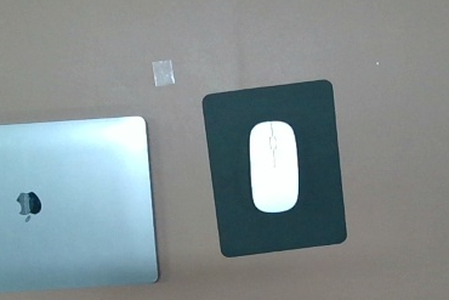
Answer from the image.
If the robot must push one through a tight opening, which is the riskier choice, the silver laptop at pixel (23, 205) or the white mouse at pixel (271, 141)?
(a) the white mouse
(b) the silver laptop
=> (b)
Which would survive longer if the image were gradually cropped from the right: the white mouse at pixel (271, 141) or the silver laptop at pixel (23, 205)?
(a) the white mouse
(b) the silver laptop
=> (b)
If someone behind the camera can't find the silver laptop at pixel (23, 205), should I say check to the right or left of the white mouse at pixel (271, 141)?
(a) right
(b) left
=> (b)
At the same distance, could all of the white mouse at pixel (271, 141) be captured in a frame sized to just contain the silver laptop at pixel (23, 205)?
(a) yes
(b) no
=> (a)
